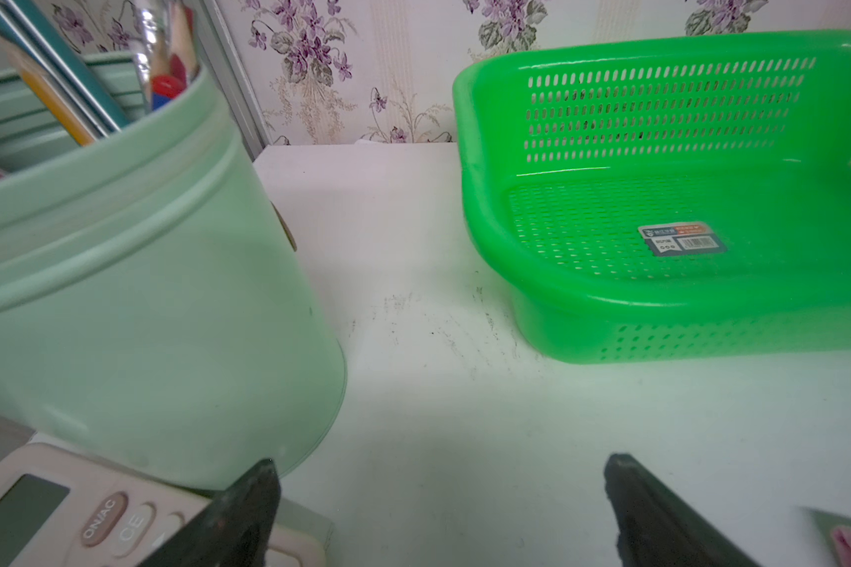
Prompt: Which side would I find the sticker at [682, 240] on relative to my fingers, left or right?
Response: right

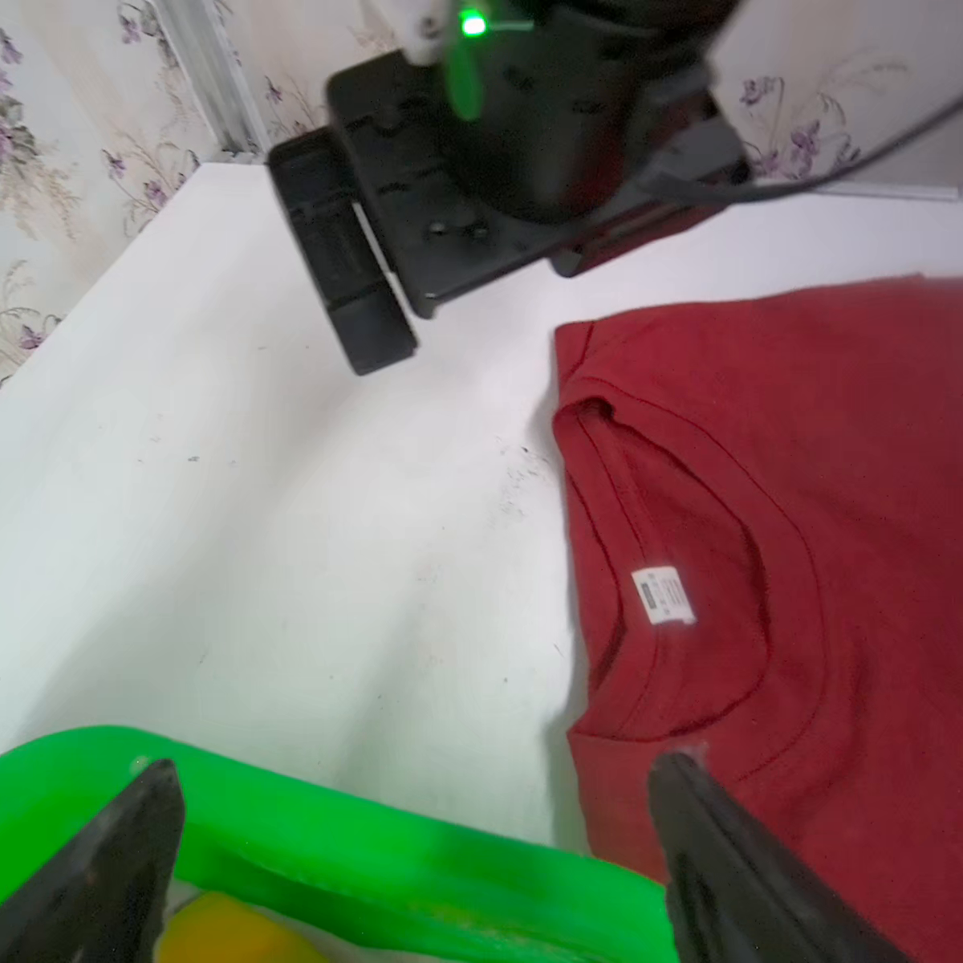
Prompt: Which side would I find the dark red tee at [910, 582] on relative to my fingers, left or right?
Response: right

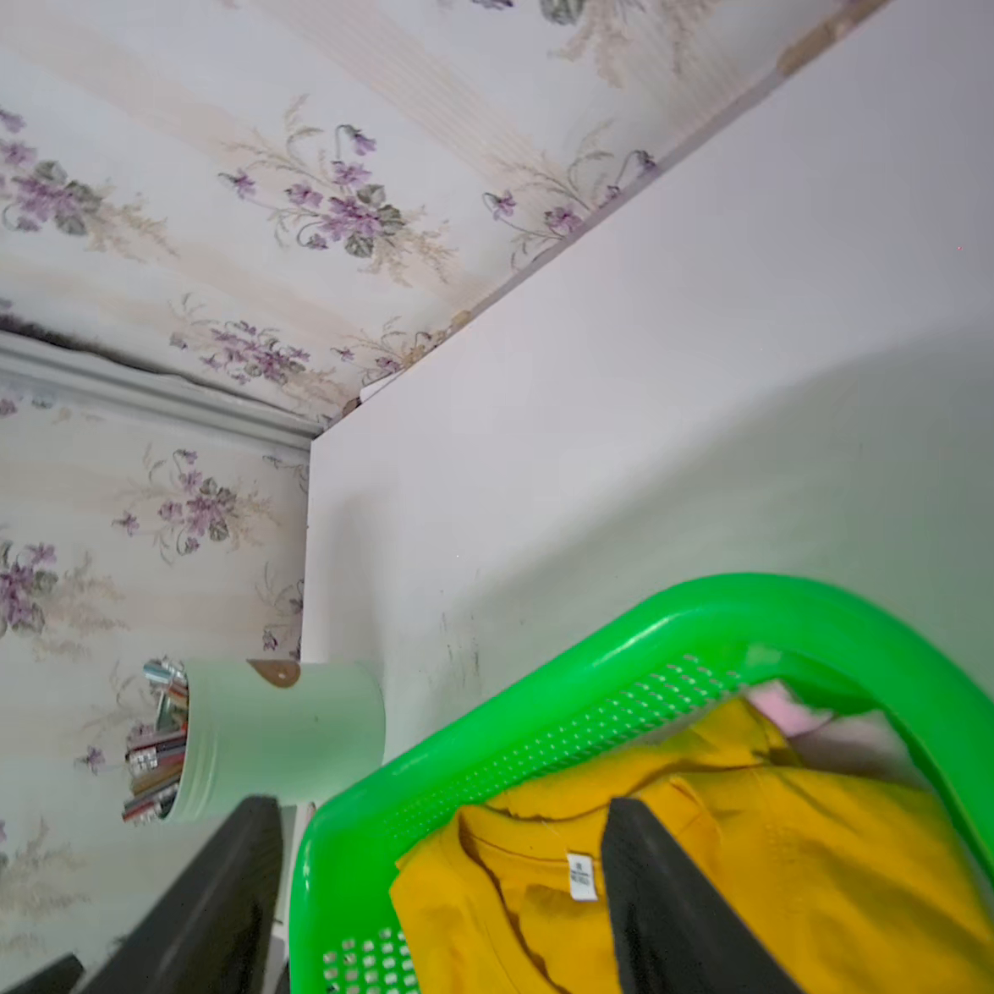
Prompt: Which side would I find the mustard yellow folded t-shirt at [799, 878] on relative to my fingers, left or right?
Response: right

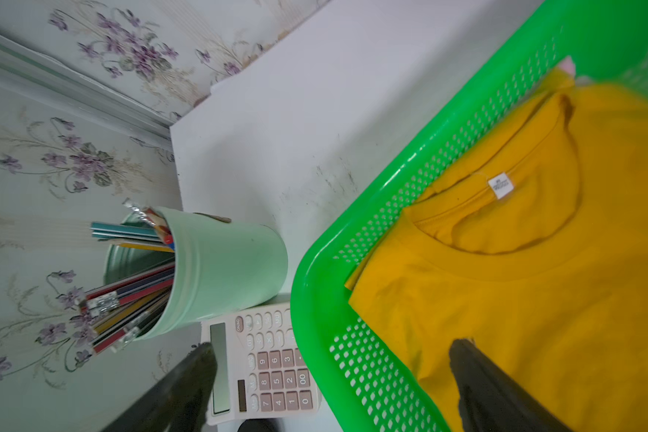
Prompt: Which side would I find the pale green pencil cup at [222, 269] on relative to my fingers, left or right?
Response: left

